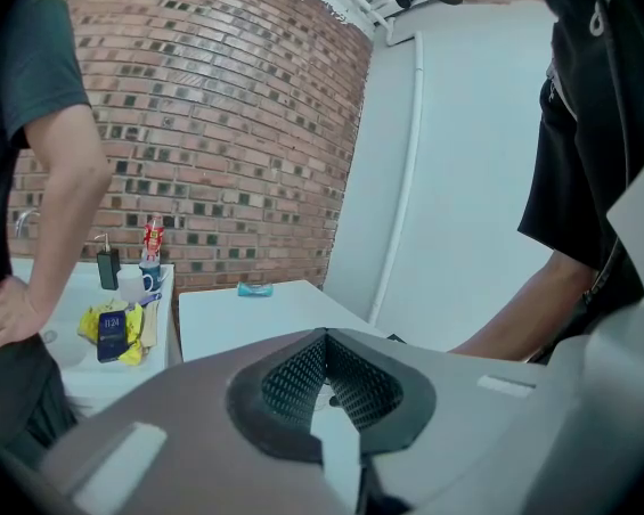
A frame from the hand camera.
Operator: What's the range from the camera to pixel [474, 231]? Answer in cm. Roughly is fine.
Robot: 51
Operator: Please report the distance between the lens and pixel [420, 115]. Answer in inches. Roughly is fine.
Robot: 24
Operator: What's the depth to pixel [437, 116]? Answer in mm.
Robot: 549
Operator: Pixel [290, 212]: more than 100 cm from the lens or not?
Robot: no
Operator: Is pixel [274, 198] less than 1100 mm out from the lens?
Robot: yes
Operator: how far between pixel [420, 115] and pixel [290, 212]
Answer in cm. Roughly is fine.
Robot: 81
